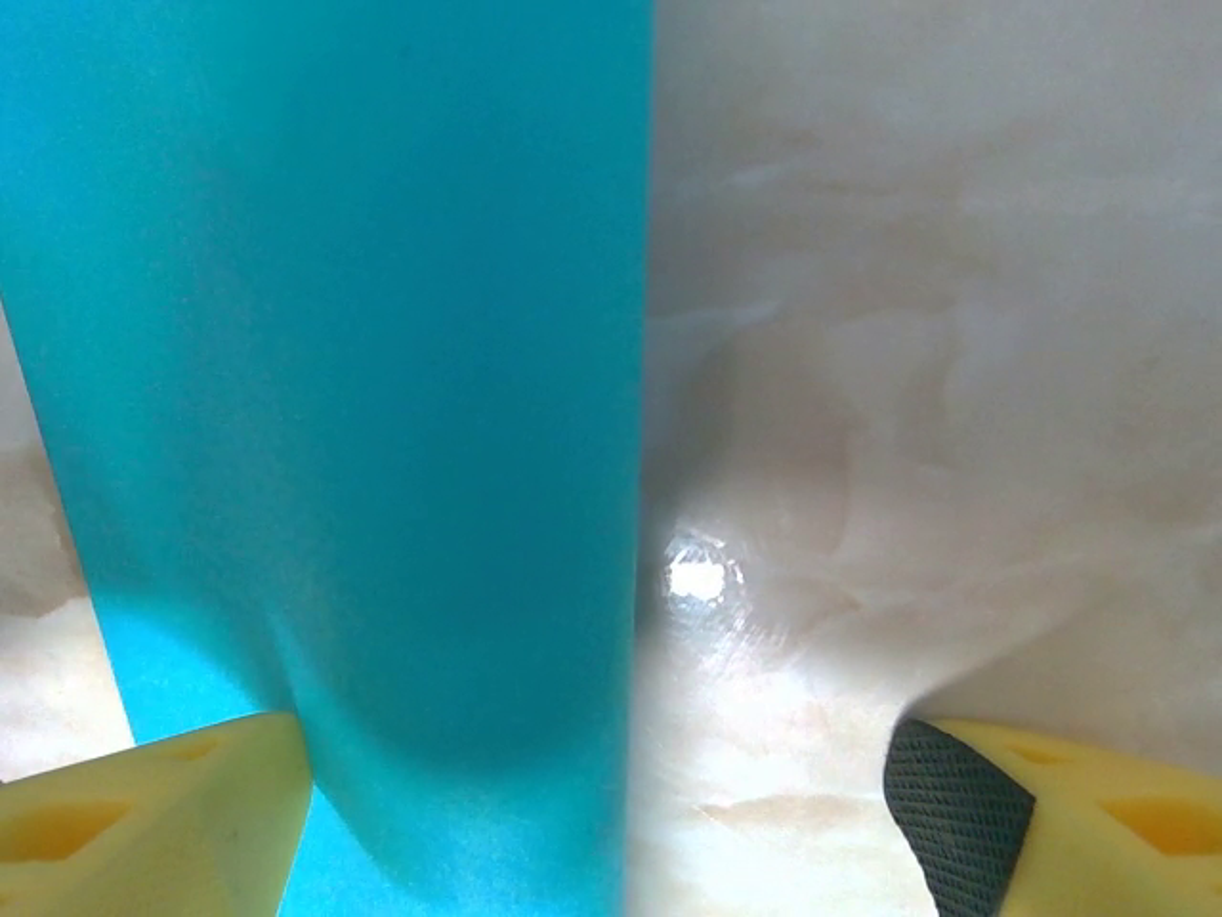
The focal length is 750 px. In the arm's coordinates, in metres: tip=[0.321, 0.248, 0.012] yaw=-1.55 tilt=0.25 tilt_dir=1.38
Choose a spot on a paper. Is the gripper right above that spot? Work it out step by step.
Paper: at (344, 384)
Spot straight below the gripper: (624, 726)
Gap right in the picture: about -0.032 m
Gap up in the picture: about 0.045 m
Picture right, in the arm's axes = (cos(yaw), sin(yaw)) = (cos(-1.55), sin(-1.55)) = (0.021, -1.000)
Picture up, in the arm's axes = (-sin(yaw), cos(yaw)) = (1.000, 0.021)
Move = gap right * picture right + gap up * picture up = -0.032 * (0.021, -1.000) + 0.045 * (1.000, 0.021) = (0.044, 0.033) m
Goal = tip + move = (0.321, 0.248) + (0.044, 0.033) = (0.365, 0.281) m
Distance to move = sqrt(0.044^2 + 0.033^2) = 0.055 m
Lined up (within 0.02 m)? 0.055 >= 0.02, so no
